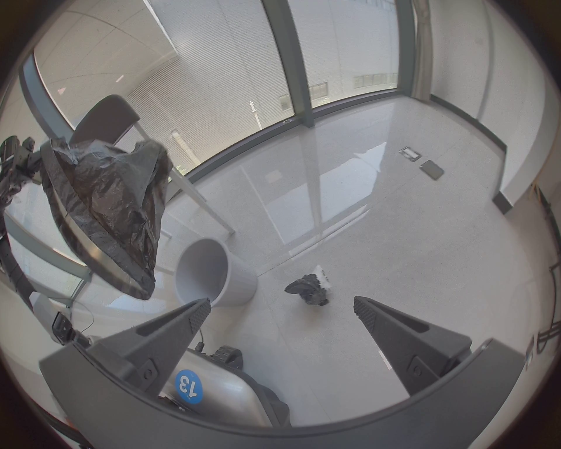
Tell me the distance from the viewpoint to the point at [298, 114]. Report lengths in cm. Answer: ~102.8 cm
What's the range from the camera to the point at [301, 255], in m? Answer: ~0.596 m
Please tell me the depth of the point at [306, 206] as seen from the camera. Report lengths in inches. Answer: ~27.7 in
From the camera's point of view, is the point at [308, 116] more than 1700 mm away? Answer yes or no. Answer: no
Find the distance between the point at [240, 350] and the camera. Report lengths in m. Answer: ~0.465 m
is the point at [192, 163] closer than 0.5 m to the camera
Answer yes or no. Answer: no
